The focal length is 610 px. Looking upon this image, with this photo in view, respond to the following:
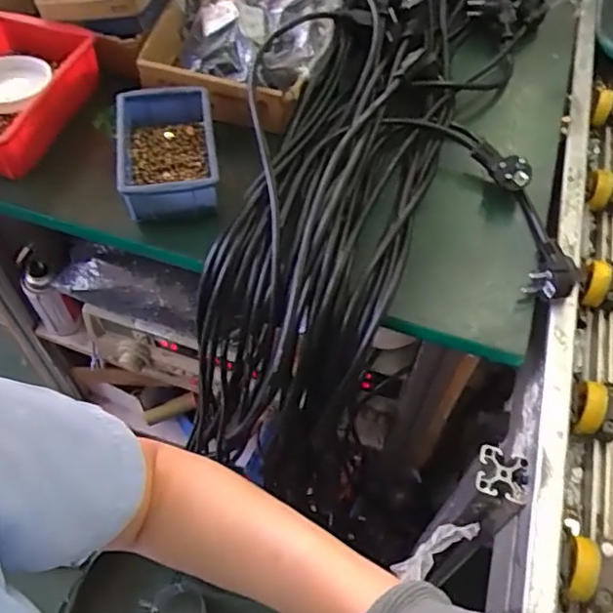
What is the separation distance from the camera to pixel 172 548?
39.2 centimetres

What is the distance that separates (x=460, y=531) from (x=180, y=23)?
0.715m

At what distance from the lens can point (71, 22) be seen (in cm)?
69.8

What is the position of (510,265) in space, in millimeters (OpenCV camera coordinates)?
(203, -41, 604)

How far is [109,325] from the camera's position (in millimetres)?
845

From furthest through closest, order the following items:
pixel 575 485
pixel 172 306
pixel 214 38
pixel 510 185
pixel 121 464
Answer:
pixel 172 306 → pixel 214 38 → pixel 510 185 → pixel 575 485 → pixel 121 464

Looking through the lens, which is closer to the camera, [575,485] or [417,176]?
[575,485]

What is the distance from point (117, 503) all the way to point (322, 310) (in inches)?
11.12

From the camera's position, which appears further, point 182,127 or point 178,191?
point 182,127

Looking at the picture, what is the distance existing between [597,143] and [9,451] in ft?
2.625

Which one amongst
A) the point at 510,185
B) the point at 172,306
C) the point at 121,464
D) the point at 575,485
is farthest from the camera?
the point at 172,306

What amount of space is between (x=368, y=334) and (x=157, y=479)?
254 millimetres

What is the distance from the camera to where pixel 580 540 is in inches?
18.98

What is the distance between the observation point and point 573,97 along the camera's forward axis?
0.764m

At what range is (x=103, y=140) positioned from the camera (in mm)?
695

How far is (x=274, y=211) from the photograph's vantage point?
0.596m

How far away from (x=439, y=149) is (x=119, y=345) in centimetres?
51.3

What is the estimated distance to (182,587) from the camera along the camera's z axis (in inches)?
43.13

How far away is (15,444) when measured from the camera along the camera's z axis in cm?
28.7

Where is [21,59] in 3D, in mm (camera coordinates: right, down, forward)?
(-318, -276, 681)

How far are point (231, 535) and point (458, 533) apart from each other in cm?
13.1

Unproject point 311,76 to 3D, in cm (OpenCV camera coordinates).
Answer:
(0.6, -25.9, 68.8)
